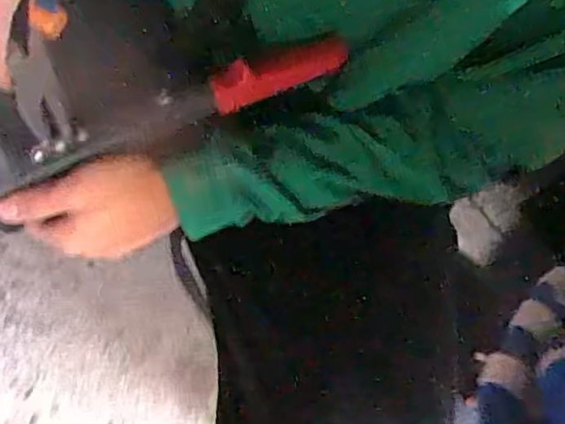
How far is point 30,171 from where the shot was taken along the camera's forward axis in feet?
1.264

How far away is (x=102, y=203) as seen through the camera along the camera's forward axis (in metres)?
0.404

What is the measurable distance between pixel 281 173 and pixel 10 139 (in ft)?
0.578

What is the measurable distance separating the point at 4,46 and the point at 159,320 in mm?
446

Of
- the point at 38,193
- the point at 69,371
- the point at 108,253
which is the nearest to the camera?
the point at 38,193

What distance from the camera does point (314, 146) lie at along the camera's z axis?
0.405 m

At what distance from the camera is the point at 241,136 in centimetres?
40.1

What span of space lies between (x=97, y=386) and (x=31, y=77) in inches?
18.14

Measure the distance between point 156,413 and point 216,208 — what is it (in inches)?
16.74

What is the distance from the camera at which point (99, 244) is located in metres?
0.416

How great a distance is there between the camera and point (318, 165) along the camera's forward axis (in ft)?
1.324

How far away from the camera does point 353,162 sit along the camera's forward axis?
40.3 cm

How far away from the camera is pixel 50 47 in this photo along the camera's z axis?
1.308 ft

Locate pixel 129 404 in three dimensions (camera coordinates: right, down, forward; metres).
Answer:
(-0.188, 0.236, 0.726)

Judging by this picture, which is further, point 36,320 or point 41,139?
point 36,320

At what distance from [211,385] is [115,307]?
0.158m

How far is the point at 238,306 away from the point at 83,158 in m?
0.140

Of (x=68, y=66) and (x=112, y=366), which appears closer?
(x=68, y=66)

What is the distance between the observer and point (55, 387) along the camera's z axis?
0.730 m

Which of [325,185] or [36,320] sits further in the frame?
[36,320]

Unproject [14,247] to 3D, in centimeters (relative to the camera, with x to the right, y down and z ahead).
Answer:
(-35.0, 4.7, 77.7)

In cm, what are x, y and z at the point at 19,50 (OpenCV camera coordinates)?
(-17.2, -10.5, 39.1)

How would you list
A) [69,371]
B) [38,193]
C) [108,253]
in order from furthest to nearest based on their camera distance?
[69,371]
[108,253]
[38,193]
